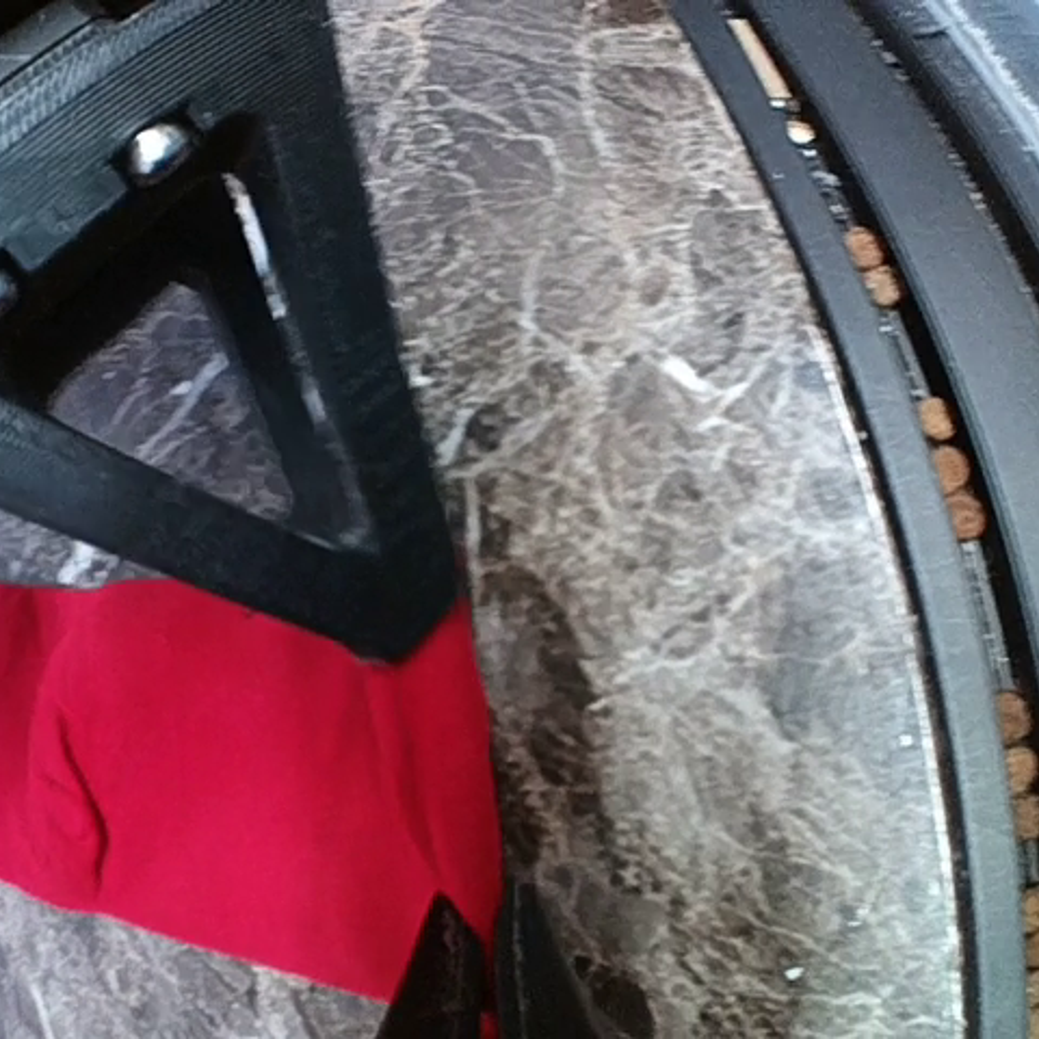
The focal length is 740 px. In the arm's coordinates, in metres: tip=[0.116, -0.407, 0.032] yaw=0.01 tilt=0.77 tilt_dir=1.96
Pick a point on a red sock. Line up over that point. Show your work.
Red sock: pixel (165, 758)
Going straight down, the gripper lands at: (536, 877)
Offset right in the image ≈ -0.078 m
Offset up in the image ≈ 0.018 m
Image right, in the arm's axes = (cos(yaw), sin(yaw)) = (cos(0.01), sin(0.01)) = (1.000, 0.010)
Image up, in the arm's axes = (-sin(yaw), cos(yaw)) = (-0.010, 1.000)
Move = offset right × image right + offset up × image up = -0.078 × (1.000, 0.010) + 0.018 × (-0.010, 1.000) = (-0.078, 0.017) m
Target = tip + move = (0.116, -0.407) + (-0.078, 0.017) = (0.038, -0.390) m
Length of the move = √((-0.078)² + 0.017²) = 0.080 m
Lined up before moving (within 0.02 m)? 0.080 ≥ 0.02, so no
